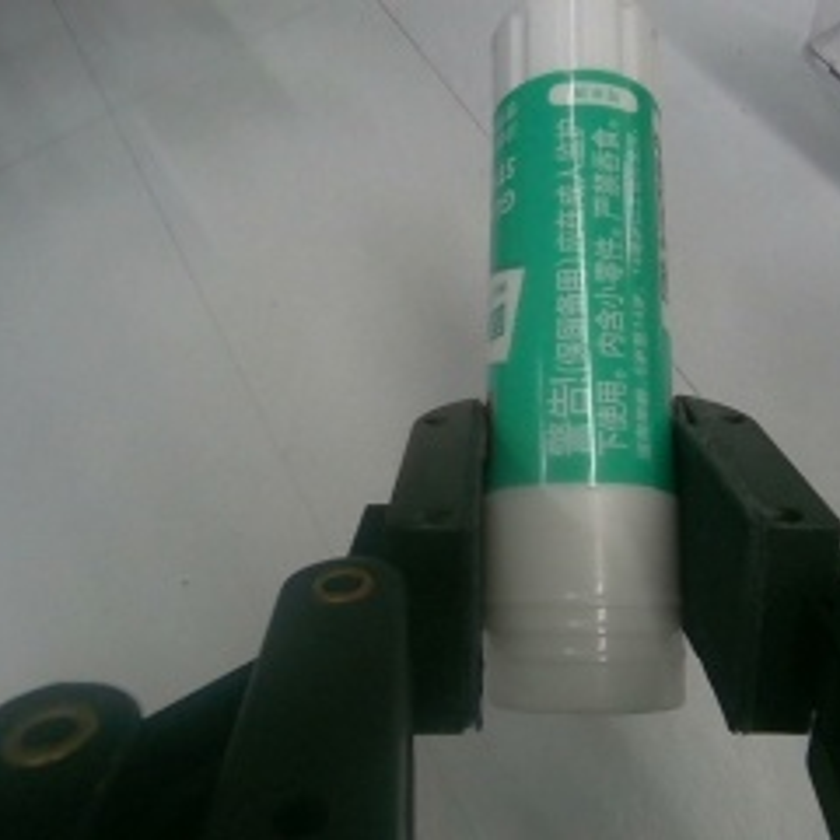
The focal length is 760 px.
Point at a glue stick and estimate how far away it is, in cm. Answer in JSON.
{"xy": [586, 652], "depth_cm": 7.6}
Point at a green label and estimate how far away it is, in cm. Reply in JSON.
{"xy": [579, 344], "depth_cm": 8.0}
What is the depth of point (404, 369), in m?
0.19
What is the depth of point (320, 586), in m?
0.07
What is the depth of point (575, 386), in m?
0.08
